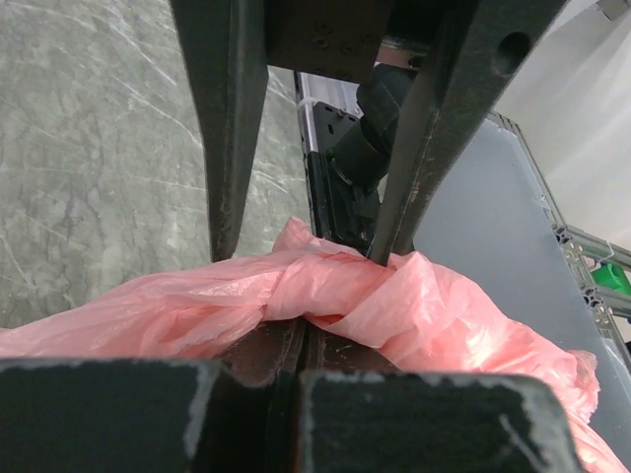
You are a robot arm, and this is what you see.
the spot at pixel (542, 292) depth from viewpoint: 60 centimetres
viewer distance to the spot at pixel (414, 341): 8 centimetres
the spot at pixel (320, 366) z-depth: 8 centimetres
